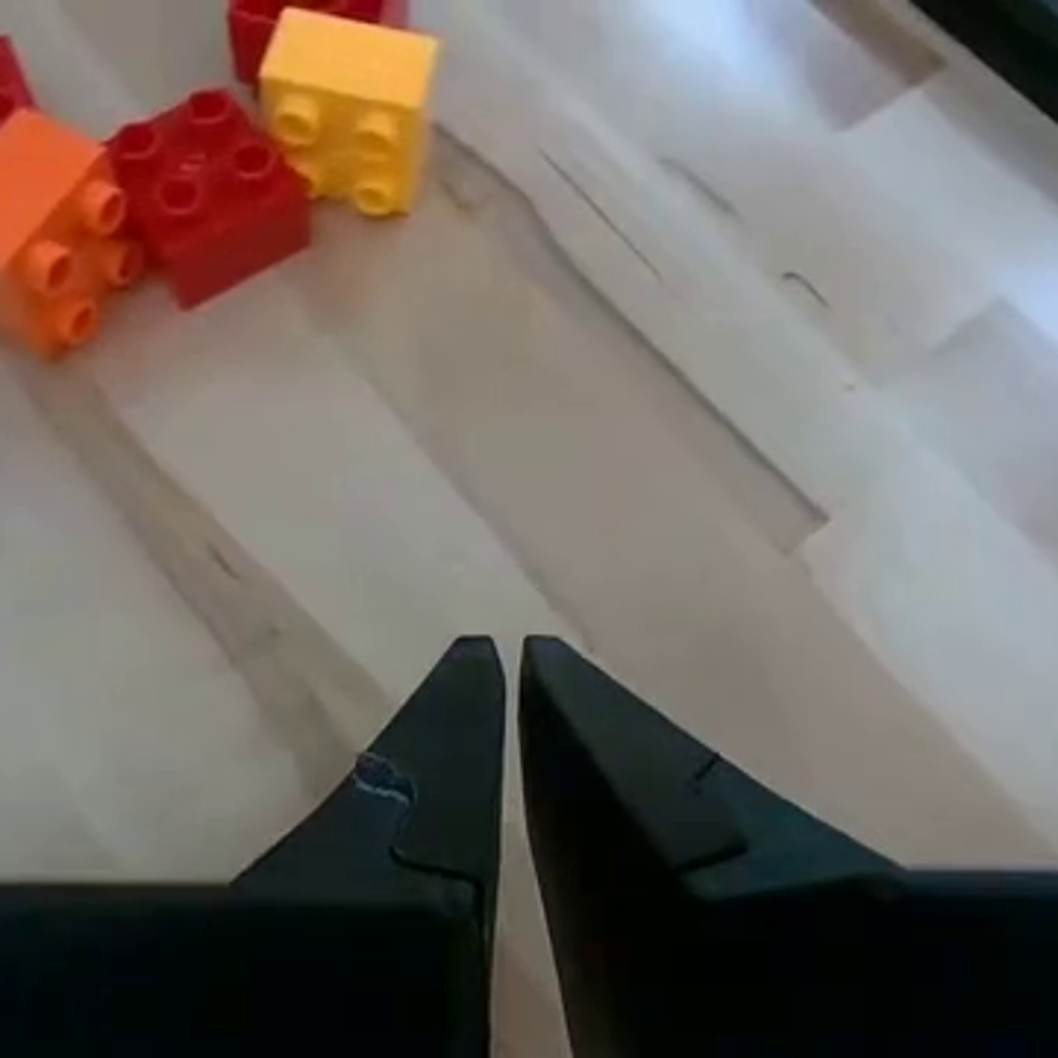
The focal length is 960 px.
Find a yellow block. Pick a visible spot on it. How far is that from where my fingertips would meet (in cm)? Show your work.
Where the fingertips would meet: at (529, 688), depth ~ 10.9 cm
Yellow block: at (345, 74), depth ~ 18.5 cm
Ahead = object depth - fingertip depth = 18.5 - 10.9 = 7.6 cm
Right of the fingertips ~ -2.8 cm
Down from the fingertips ~ -10.6 cm
Distance = sqrt(ahead**2 + right**2 + down**2) = sqrt(7.6**2 + (-2.8)**2 + (-10.6)**2) = 13.3 cm
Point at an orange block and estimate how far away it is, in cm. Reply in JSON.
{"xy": [19, 224], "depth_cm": 16.7}
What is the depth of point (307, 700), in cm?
17.1
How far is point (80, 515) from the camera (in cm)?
18.1
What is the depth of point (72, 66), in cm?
22.2
